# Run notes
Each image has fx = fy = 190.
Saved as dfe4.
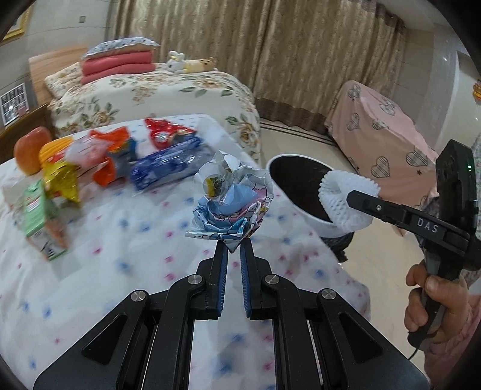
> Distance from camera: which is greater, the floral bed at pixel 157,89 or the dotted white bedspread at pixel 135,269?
floral bed
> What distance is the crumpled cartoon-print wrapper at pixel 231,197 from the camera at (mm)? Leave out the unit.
123
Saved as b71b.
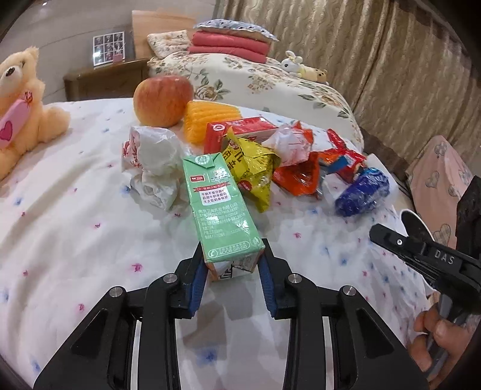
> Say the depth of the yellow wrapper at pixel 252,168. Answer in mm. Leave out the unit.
131
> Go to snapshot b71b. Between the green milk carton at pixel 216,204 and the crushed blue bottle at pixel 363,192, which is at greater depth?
crushed blue bottle
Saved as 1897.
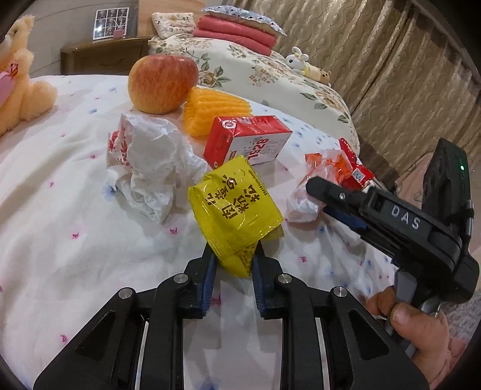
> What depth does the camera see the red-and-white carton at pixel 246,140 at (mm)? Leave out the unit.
156
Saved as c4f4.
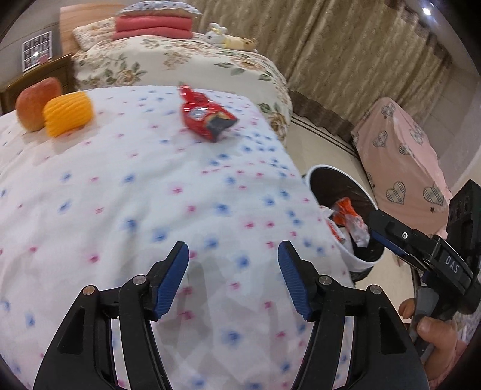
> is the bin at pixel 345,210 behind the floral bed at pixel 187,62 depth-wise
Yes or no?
no
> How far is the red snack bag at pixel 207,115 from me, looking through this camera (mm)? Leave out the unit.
191
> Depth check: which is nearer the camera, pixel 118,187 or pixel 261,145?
pixel 118,187
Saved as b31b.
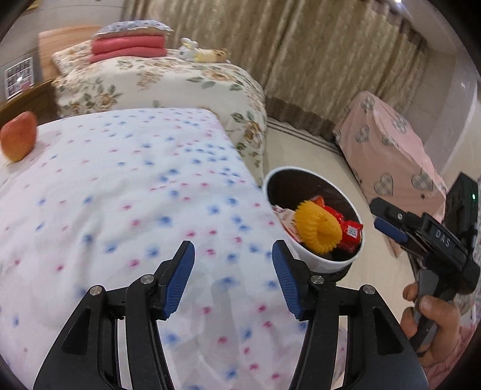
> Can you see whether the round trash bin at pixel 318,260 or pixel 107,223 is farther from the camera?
round trash bin at pixel 318,260
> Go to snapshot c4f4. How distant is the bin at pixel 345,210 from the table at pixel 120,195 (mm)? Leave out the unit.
374
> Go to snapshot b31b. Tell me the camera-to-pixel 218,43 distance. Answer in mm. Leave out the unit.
1395
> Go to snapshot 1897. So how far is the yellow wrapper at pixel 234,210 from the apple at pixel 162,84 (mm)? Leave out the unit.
162
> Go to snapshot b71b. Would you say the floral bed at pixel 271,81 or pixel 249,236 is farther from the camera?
floral bed at pixel 271,81
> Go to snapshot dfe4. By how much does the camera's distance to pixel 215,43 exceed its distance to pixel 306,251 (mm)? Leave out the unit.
1240
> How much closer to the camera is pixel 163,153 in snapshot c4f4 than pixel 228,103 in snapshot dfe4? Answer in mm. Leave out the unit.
646
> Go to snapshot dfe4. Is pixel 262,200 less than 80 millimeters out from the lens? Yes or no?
no
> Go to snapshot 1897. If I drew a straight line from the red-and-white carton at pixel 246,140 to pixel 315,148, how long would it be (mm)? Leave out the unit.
181
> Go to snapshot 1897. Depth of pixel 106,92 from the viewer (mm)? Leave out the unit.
211
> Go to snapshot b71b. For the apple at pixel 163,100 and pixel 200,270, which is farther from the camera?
apple at pixel 163,100
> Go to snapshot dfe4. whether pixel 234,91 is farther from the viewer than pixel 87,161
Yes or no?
yes
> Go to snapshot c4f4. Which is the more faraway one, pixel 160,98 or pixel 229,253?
pixel 160,98
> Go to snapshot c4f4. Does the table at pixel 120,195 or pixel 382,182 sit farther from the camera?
pixel 382,182
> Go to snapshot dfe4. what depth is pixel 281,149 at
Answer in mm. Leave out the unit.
1468
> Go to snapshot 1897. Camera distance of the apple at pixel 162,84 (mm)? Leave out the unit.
164
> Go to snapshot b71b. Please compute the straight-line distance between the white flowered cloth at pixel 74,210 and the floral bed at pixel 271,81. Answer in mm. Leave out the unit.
976
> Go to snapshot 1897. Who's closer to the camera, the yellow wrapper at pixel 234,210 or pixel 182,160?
yellow wrapper at pixel 234,210
